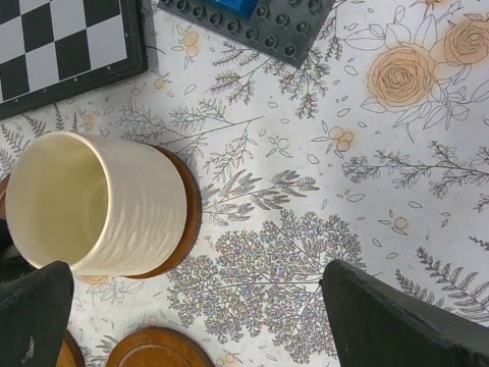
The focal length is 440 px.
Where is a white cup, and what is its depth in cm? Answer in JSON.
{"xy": [95, 189], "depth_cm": 35.1}
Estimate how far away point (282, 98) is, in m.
0.311
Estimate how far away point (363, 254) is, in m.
0.289
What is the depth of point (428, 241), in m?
0.272
